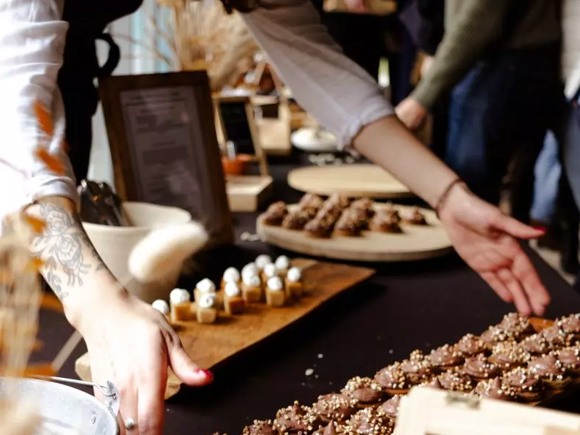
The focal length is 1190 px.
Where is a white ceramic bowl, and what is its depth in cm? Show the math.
Pixel: (129, 240)
Opposite edges: (135, 202), (136, 295)
Span in the image = sqrt((136 - 135)^2 + (295 - 202)^2) = 93 px
Physical span ≈ 13.3 cm
Depth = focal length * physical span / span in the image = 1190 * 13.3 / 93 = 170.2 cm
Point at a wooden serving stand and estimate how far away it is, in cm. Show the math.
Pixel: (257, 319)
Opposite edges: (80, 377), (370, 269)
Span in the image = sqrt((370 - 80)^2 + (377 - 269)^2) = 309 px
Physical span ≈ 43.3 cm
Depth = focal length * physical span / span in the image = 1190 * 43.3 / 309 = 166.8 cm
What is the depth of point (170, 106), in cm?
195.6
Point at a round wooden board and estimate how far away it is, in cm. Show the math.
Pixel: (364, 242)
Opposite edges: (259, 237), (450, 244)
Span in the image = sqrt((450 - 259)^2 + (244 - 237)^2) = 191 px
Physical span ≈ 32.5 cm
Depth = focal length * physical span / span in the image = 1190 * 32.5 / 191 = 202.5 cm
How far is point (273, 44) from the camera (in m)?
1.834
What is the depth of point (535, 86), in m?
2.583
